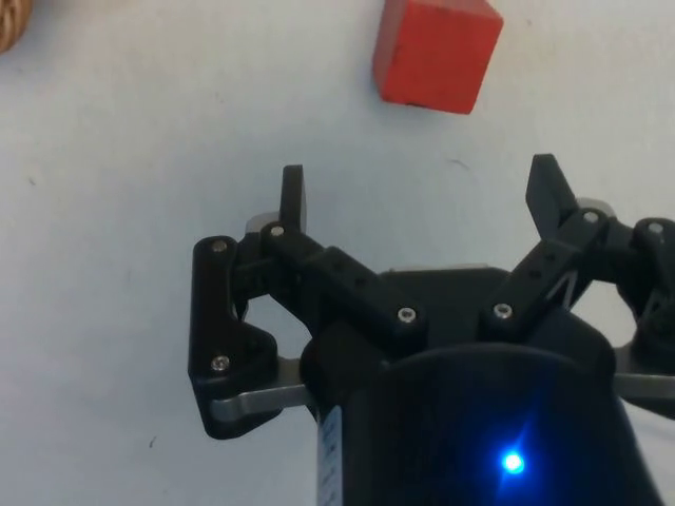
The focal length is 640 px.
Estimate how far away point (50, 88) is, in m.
0.355
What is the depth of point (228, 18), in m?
0.341
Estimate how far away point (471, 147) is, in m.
0.399
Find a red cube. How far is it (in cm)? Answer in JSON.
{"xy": [437, 44], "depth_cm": 30.6}
